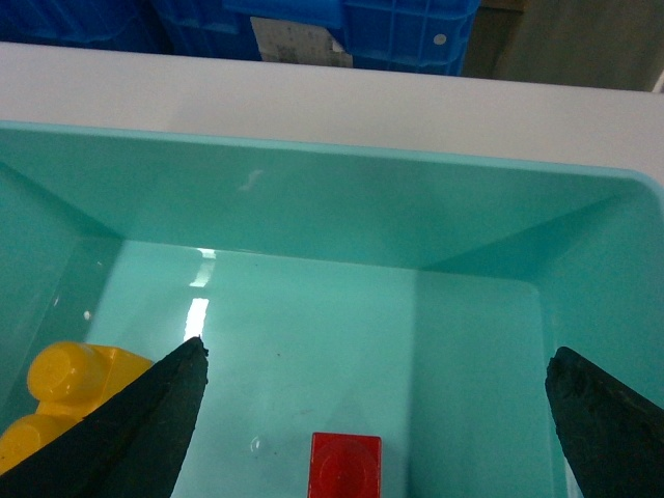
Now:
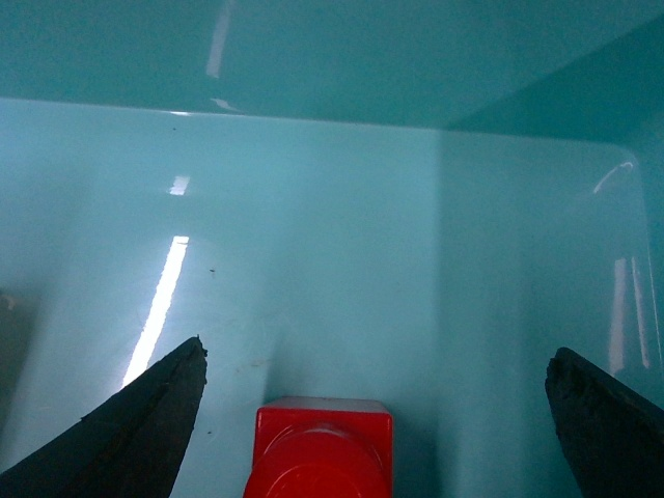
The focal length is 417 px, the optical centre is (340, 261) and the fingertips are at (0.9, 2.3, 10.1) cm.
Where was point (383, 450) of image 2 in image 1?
[376, 455]
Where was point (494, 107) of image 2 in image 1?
[451, 259]
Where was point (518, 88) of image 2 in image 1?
[466, 249]
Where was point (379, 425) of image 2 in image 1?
[374, 443]
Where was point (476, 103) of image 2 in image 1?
[439, 256]
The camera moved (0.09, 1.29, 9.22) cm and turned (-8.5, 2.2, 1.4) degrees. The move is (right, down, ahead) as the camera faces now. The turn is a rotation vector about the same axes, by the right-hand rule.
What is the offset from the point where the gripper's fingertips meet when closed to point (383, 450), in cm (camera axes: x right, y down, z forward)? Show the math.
Match in image 1: (376, 455)
Lens distortion: small
With the camera's turn undone = (376, 455) rotated by (8.5, -2.2, -1.4) degrees = (362, 383)
Parallax in y = 383 − 450 = -67 px
Pixels from centre = 383 − 261 = 122 px
Depth = (focal length × move down − pixels from centre × move ahead) / parallax = (417 × 1.29 − 122 × 9.22) / (-67) = (537.93 − 1124.84) / (-67) = -586.91 / (-67) = 8.8 cm
Right of the camera = (x − centre x) × depth / focal length = (383 − 340) × 8.8 / 417 = 0.9 cm
Down from the camera = (y − centre y) × depth / focal length = (450 − 261) × 8.8 / 417 = 4.0 cm
Offset = (right, down, depth) − fingertips = (0.9, 4.0, 8.8) − (0.9, 2.3, 10.1) = (0.0, 1.7, -1.3) cm
If I closed now, would that point be between the fingertips? yes
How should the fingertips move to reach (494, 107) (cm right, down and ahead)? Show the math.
Match in image 1: (451, 259)
Lens distortion: small
With the camera's turn undone = (451, 259) rotated by (8.5, -2.2, -1.4) degrees = (434, 194)
Parallax in y = 194 − 107 = 87 px
Pixels from centre = 194 − 261 = -67 px
Depth = (focal length × move down − pixels from centre × move ahead) / parallax = (417 × 1.29 − (-67) × 9.22) / 87 = (537.93 − (-617.74)) / 87 = 1155.67 / 87 = 13.3 cm
Right of the camera = (x − centre x) × depth / focal length = (494 − 340) × 13.3 / 417 = 4.9 cm
Down from the camera = (y − centre y) × depth / focal length = (107 − 261) × 13.3 / 417 = -4.9 cm
Offset = (right, down, depth) − fingertips = (4.9, -4.9, 13.3) − (0.9, 2.3, 10.1) = (4.0, -7.2, 3.2) cm
If I closed now, would that point be between the fingertips? no
